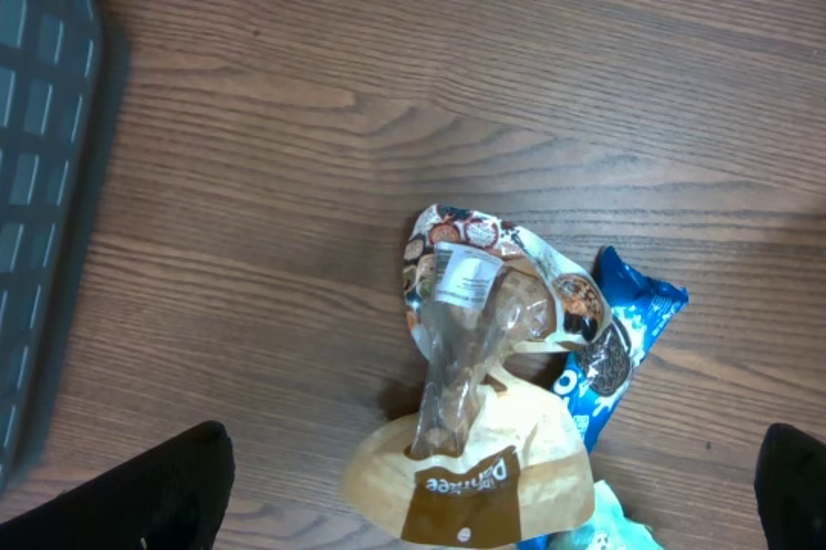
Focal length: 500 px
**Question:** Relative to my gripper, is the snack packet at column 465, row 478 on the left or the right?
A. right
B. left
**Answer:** B

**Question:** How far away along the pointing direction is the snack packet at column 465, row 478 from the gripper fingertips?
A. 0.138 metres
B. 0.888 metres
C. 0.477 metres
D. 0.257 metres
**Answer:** A

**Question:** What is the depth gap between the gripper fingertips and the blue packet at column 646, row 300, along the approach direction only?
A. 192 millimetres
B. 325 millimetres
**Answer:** A

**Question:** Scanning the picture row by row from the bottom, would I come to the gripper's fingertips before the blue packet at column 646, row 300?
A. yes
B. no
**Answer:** A

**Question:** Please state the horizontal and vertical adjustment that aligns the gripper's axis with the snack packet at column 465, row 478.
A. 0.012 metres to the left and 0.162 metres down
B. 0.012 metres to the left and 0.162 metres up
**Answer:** A

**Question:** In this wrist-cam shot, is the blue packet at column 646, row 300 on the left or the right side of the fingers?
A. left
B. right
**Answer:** B

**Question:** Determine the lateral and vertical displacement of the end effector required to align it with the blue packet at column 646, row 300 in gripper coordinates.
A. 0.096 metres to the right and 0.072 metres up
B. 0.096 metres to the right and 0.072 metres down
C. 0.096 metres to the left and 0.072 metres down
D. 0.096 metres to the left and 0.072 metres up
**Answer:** B

